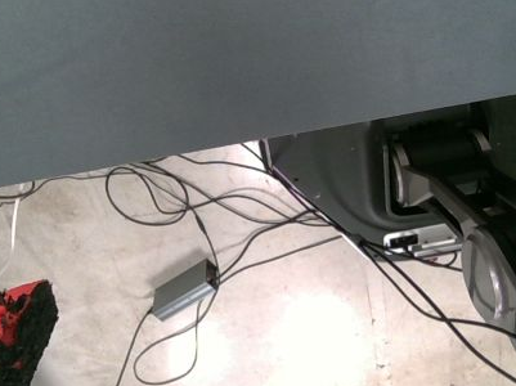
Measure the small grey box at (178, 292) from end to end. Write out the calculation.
Physical size: about 24.4 cm
Endpoints: (152, 308), (216, 271)
Size in the image = sqrt((216 - 152)^2 + (308 - 271)^2) = 74 px
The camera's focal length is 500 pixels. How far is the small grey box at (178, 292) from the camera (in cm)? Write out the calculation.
Distance from the camera = focal length * physical size / size in the image = 500 * 24.4 / 74 = 164.9 cm
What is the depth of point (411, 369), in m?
1.956
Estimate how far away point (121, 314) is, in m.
1.694
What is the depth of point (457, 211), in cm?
74.8
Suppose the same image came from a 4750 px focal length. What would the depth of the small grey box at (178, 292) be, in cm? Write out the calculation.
Distance from the camera = focal length * physical size / size in the image = 4750 * 24.4 / 74 = 1566.2 cm
